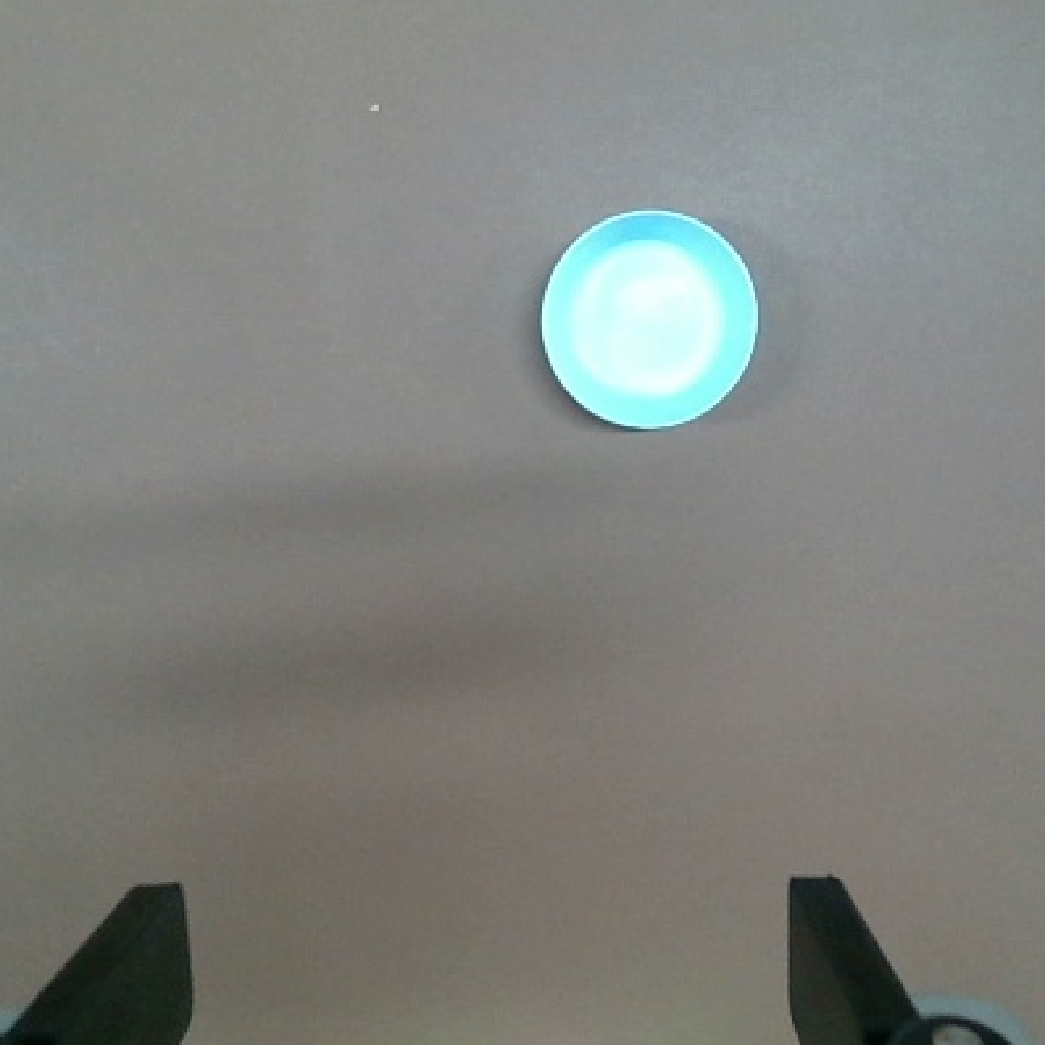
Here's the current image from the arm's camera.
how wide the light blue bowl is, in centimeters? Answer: Around 12 cm across.
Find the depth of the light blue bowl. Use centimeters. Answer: The light blue bowl sits about 60 cm away.
